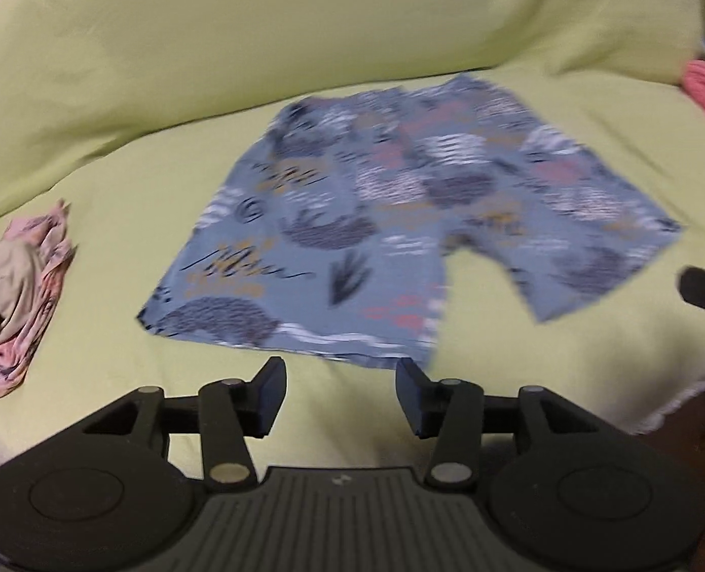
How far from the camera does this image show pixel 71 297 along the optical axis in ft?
1.311

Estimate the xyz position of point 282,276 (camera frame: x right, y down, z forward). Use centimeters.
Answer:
(-6.2, -0.8, 33.2)

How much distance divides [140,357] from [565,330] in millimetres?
387

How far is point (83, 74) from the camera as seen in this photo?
1.528ft

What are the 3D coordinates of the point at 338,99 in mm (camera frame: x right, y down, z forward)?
(-20, -281, 519)

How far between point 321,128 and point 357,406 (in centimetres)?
36.6

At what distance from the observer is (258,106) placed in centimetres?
59.9

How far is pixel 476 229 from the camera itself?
1.100ft

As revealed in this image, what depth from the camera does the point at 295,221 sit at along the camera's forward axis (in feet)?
1.225

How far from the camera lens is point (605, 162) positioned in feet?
1.392

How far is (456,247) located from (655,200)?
12.63 inches

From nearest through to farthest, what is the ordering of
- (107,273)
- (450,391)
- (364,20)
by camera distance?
1. (450,391)
2. (107,273)
3. (364,20)

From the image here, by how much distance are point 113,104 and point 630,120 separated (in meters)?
0.926

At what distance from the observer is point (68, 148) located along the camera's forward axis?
575 mm

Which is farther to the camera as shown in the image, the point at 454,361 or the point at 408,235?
the point at 408,235

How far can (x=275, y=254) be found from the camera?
0.349 meters

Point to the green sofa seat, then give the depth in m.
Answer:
(145, 193), 0.505 m

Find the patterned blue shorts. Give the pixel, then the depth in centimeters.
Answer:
(399, 213), 36.1 centimeters

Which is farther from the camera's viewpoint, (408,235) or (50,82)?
(50,82)
